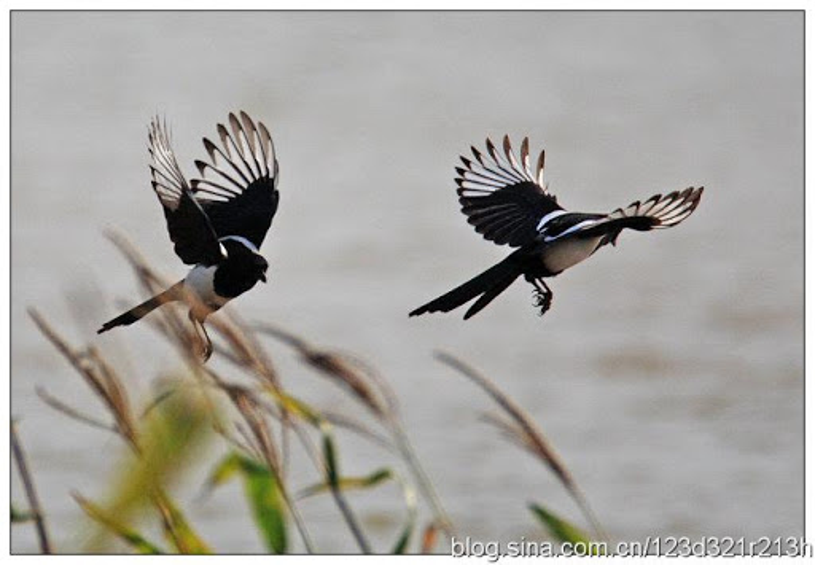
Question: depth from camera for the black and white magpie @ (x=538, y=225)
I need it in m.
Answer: 2.684 m.

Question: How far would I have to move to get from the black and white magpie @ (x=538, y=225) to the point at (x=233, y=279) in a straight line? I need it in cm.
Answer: 42.2 cm.

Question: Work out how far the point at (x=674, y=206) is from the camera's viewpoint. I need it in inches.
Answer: 100.6 in.

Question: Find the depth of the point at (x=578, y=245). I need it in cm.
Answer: 254.5 cm.

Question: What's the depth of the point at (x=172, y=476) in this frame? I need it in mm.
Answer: 3557 mm.

